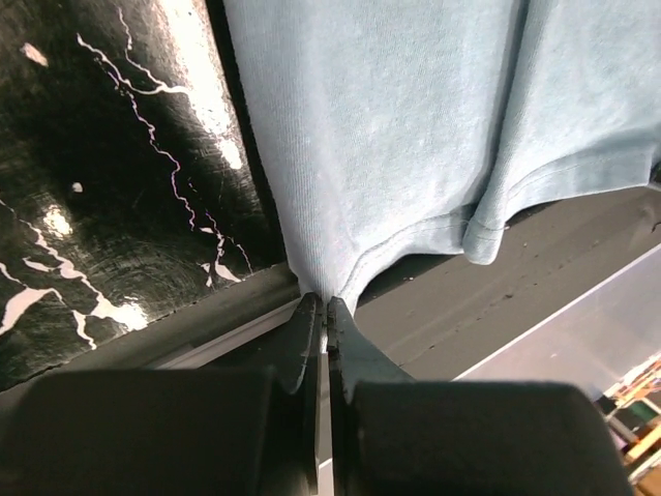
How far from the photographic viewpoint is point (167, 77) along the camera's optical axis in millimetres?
96

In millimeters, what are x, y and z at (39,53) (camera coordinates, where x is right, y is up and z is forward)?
(-60, 40, 82)

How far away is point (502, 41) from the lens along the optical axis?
0.133 metres

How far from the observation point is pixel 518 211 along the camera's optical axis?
20.7cm

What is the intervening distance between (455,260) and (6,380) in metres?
0.182

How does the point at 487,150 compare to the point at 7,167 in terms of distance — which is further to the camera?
the point at 487,150

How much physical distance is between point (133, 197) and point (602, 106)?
19.6 cm

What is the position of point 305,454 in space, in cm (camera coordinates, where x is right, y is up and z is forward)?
(-0.4, -3.2, 6.1)

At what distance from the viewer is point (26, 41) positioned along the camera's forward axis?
8.1 cm

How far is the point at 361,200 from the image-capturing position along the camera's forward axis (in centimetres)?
14.4

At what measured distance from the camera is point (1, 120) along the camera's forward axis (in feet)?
0.279

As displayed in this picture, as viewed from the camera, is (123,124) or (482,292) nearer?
(123,124)

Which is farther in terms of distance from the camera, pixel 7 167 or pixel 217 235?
pixel 217 235

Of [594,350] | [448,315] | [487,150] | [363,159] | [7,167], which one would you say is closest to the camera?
[7,167]

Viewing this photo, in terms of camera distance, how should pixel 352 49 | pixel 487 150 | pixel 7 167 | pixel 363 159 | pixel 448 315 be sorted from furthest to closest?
pixel 448 315 → pixel 487 150 → pixel 363 159 → pixel 352 49 → pixel 7 167

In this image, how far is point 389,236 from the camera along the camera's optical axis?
6.43 inches

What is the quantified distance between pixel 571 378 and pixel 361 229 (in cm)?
42.2

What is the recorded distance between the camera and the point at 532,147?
6.80 inches

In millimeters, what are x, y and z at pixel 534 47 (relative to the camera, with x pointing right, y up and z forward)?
(69, 68, 135)

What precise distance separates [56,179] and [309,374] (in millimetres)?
76

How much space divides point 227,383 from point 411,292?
17.1 cm

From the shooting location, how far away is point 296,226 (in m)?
0.131

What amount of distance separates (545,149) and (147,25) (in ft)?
0.540
